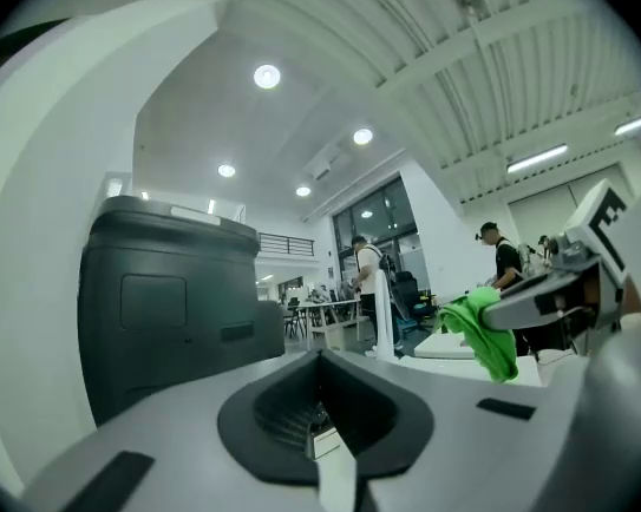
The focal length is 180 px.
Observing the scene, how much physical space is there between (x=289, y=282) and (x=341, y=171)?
4109 mm

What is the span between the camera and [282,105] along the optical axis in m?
3.15

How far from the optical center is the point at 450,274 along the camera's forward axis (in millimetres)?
3470

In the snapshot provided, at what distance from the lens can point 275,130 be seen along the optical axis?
370.7 cm

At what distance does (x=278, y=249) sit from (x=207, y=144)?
12.380 feet

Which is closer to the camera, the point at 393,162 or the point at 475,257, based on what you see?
the point at 475,257

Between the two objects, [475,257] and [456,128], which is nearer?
[456,128]

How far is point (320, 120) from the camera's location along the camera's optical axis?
362.4 cm

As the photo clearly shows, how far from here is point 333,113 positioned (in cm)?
345.0

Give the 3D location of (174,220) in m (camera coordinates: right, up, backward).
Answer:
(-0.340, 0.088, -0.341)

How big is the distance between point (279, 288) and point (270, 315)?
5.06m

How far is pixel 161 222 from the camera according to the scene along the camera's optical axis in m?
0.34

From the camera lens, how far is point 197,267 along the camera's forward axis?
1.342ft

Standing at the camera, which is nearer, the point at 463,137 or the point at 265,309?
the point at 265,309

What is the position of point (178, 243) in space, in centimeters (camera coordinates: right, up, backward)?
(-36.1, 3.6, -38.2)

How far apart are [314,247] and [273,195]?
8.066 ft

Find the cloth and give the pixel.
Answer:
(483, 332)

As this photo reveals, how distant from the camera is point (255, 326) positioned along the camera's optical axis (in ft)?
1.70
